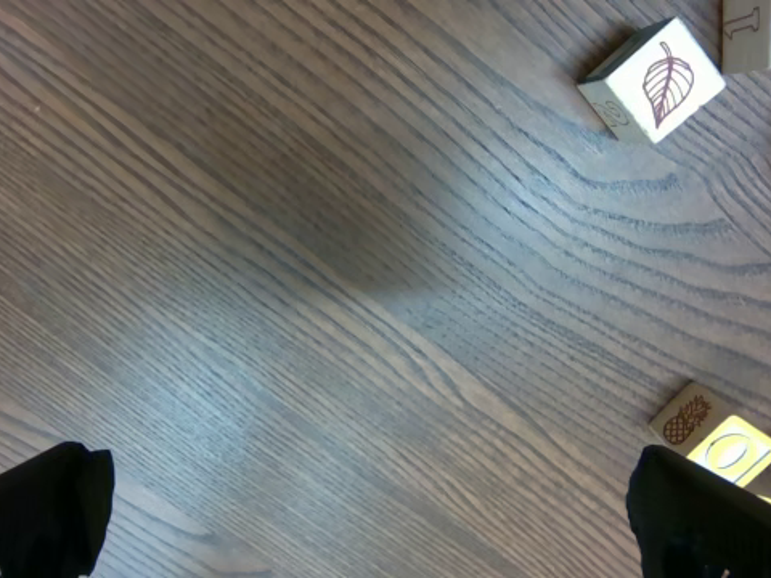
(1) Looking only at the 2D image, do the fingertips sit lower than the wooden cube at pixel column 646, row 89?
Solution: Yes.
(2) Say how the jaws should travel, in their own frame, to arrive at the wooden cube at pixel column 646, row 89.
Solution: Right: 102 millimetres, up: 56 millimetres, forward: 120 millimetres.
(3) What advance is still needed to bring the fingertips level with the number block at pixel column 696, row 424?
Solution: 106 millimetres.
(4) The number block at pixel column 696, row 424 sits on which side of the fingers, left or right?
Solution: Right.
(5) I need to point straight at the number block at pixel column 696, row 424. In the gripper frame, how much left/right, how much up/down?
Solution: Right: 151 millimetres, down: 79 millimetres.
